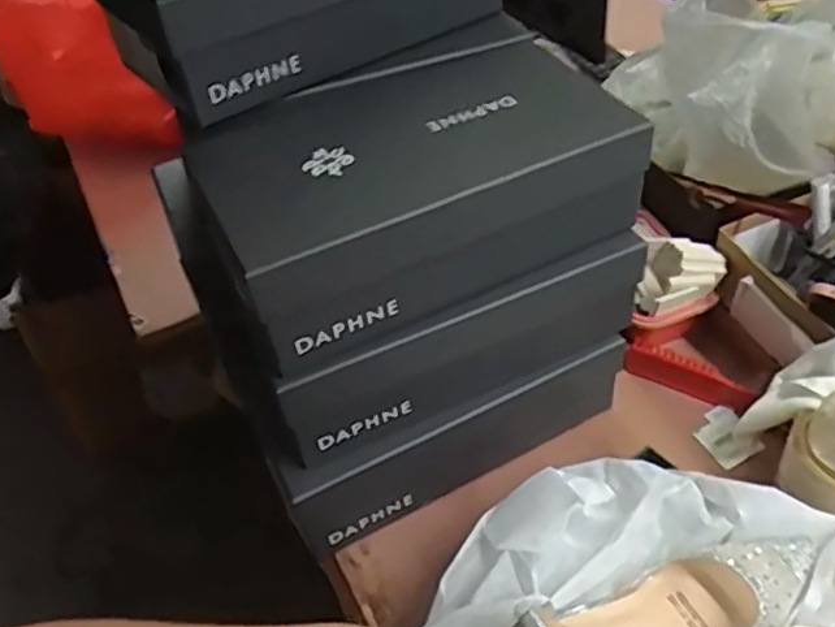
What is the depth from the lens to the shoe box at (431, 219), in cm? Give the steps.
Edges: (235, 292), (641, 115)
Actual span across the line of sight ~ 34.0 cm
Span in pixels = sqrt((641 - 235)**2 + (292 - 115)**2) = 443 px
Focal length ~ 760 px
Distance = focal length * actual span / span in pixels = 760 * 34.0 / 443 = 58.3 cm
